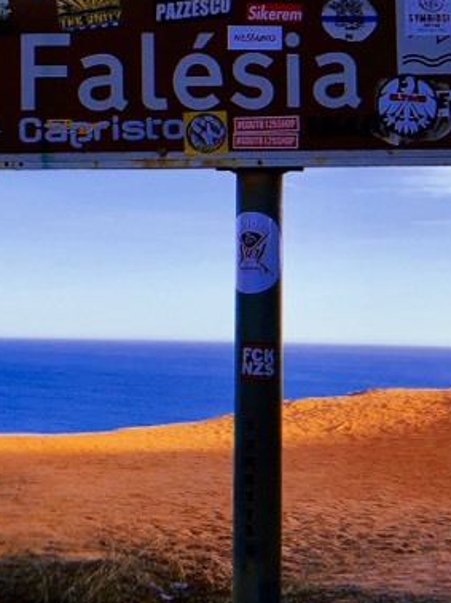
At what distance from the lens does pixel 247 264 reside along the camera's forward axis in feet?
8.14

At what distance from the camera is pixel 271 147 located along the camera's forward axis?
239 centimetres

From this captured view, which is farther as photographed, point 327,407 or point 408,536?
point 327,407

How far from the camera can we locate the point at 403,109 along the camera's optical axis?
237 centimetres

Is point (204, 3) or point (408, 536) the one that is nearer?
point (204, 3)

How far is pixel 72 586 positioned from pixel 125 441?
39.6ft

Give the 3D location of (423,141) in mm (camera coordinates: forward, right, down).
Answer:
(2369, 526, -425)

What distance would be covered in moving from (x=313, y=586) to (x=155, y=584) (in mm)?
958

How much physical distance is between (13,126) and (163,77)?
43 centimetres

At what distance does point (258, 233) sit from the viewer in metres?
2.47

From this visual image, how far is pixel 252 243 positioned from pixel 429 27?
759mm

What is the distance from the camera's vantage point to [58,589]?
5279 millimetres

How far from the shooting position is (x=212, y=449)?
51.8 ft

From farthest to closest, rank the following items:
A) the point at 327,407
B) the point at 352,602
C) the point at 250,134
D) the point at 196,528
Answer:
1. the point at 327,407
2. the point at 196,528
3. the point at 352,602
4. the point at 250,134

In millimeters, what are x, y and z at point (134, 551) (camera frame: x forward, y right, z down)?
(6762, -621, 1714)

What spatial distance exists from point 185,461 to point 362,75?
40.4 ft

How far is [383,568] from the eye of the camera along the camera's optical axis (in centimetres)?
655

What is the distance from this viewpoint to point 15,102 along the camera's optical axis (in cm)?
248

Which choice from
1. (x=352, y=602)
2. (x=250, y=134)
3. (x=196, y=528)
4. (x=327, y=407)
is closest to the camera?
(x=250, y=134)

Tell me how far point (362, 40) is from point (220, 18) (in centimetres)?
39

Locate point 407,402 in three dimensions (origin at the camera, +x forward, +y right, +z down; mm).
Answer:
(17771, 3503, 1914)

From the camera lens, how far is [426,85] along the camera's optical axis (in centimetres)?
238

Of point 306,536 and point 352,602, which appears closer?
point 352,602
